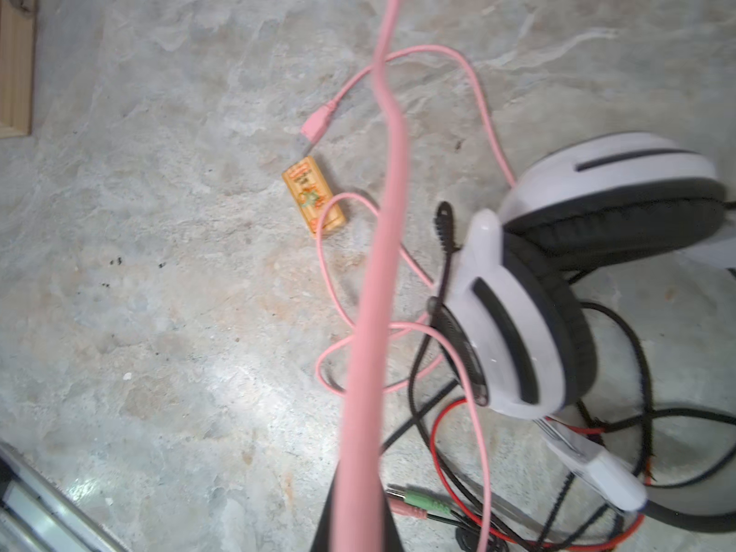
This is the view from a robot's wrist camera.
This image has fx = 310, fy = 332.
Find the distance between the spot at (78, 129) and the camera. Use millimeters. approx. 308 mm
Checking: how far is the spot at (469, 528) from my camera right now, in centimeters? approx. 21.7 cm
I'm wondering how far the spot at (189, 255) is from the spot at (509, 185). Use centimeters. approx. 27.7 cm
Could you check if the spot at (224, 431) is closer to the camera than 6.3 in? no
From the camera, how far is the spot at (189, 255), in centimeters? approx. 27.8 cm
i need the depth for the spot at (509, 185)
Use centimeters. approx. 24.6 cm
